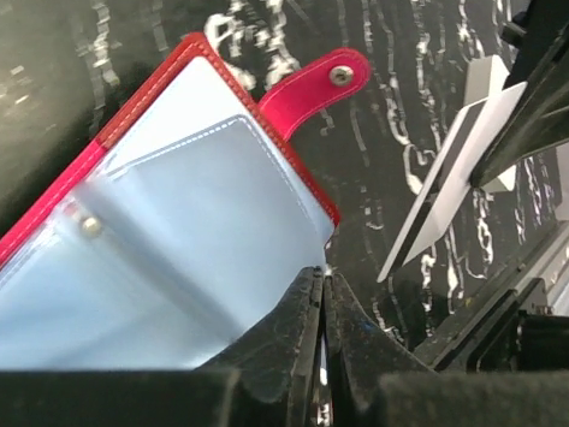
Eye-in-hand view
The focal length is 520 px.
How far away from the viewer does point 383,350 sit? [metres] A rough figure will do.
Approximately 0.09 metres.

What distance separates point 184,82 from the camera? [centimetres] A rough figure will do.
Looks like 18 centimetres.

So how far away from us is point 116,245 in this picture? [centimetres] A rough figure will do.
The camera is 17 centimetres from point 116,245.

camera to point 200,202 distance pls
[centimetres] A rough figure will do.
The depth is 19 centimetres.

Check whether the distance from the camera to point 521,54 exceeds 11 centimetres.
yep

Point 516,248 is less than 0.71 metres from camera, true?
yep

